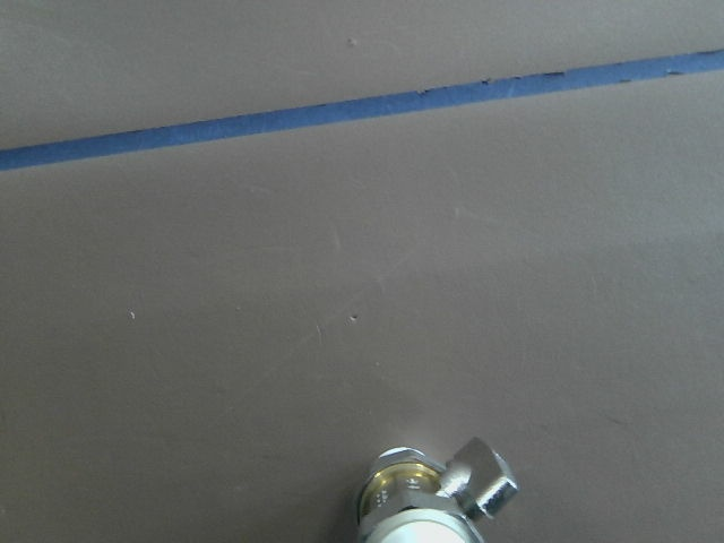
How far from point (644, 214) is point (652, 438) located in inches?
4.02

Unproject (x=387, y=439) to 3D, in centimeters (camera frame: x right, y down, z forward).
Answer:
(1.1, 7.4, 23.8)

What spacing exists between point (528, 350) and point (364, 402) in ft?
0.26

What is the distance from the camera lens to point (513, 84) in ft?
0.82

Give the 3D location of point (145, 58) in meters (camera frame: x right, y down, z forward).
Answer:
(-0.105, -0.105, 0.254)

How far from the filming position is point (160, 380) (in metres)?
0.24

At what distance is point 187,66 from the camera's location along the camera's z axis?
0.831 ft

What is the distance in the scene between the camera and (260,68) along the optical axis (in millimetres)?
253

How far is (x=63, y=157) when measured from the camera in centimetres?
25.1

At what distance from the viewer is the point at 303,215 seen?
0.25 metres

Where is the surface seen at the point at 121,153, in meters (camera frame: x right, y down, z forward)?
(-0.115, -0.058, 0.250)

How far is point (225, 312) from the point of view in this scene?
0.24 metres

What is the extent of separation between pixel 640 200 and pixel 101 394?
26.5cm

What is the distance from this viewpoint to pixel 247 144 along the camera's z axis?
9.83 inches

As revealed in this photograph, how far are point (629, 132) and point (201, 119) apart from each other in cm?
20.3

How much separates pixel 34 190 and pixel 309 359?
154 millimetres

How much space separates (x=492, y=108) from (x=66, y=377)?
0.23m

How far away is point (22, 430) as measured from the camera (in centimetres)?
24.1
